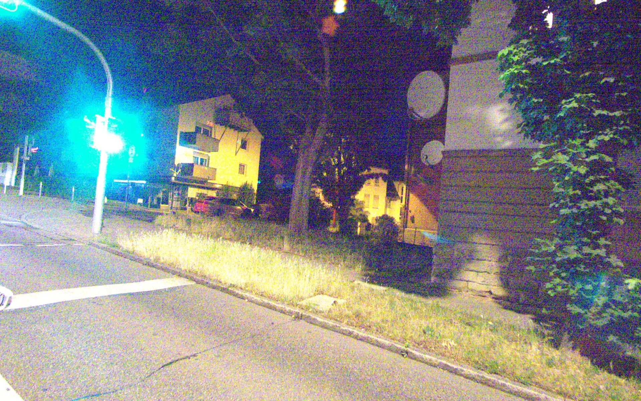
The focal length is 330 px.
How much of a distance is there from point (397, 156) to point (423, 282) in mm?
44132

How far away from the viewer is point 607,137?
368 cm

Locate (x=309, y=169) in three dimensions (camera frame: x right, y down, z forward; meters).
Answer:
(-0.45, -1.39, 12.03)

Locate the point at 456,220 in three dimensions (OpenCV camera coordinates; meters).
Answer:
(2.91, 0.22, 7.12)

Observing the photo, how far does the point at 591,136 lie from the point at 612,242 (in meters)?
1.26

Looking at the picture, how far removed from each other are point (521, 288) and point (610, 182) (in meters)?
3.18

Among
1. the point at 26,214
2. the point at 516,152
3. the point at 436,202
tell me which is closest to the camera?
the point at 516,152

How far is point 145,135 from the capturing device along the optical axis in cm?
3177

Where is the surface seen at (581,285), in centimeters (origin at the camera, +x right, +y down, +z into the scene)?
(294, 82, 373)

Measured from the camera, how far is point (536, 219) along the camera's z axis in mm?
6380

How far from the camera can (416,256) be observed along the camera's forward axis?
37.0 ft

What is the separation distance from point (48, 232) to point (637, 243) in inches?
522

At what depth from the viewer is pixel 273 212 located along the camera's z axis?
20.0 m

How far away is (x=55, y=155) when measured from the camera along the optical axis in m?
48.5

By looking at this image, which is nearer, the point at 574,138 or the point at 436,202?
the point at 574,138

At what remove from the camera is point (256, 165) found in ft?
125

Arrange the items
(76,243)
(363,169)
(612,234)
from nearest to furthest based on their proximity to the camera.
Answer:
(612,234) < (76,243) < (363,169)

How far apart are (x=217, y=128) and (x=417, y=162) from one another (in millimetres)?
20613

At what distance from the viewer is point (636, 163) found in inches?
229

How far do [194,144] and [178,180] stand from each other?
6387mm

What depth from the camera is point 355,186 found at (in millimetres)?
21912

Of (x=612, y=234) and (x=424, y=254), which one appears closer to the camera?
(x=612, y=234)

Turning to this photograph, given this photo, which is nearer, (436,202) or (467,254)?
(467,254)
